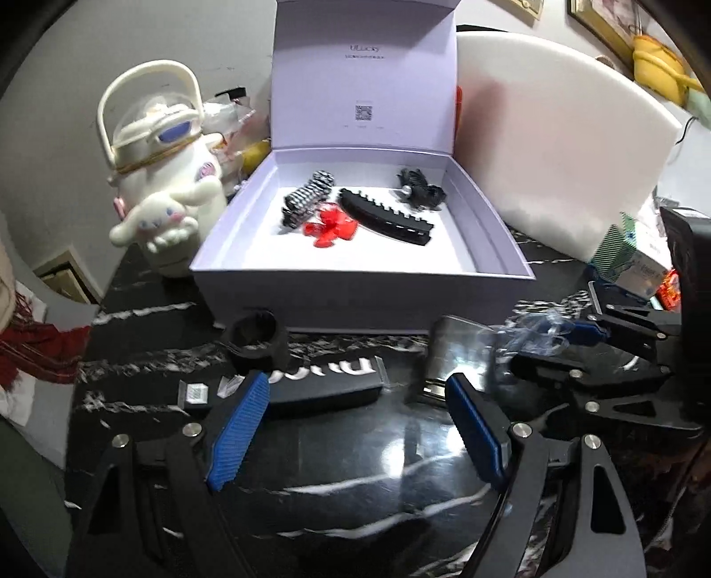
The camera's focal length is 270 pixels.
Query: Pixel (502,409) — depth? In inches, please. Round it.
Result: 6 in
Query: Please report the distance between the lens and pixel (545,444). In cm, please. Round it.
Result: 6 cm
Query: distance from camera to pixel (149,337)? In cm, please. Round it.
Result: 18 cm
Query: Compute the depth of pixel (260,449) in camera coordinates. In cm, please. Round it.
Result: 14 cm
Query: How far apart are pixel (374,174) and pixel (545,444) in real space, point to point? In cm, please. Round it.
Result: 33 cm
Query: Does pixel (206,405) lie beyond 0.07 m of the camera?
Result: Yes
